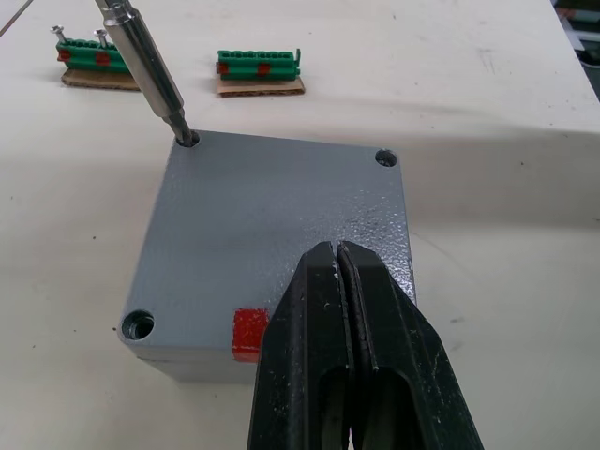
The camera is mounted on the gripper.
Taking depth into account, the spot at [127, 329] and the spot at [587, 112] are 11.7 inches apart.
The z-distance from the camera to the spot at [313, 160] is 4.9 inches.
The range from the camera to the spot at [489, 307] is 6.3 inches.
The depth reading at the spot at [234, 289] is 3.8 inches.
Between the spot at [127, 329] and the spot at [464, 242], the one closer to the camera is the spot at [127, 329].
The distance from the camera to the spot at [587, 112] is 9.6 inches.
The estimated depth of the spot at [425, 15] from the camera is 11.3 inches.
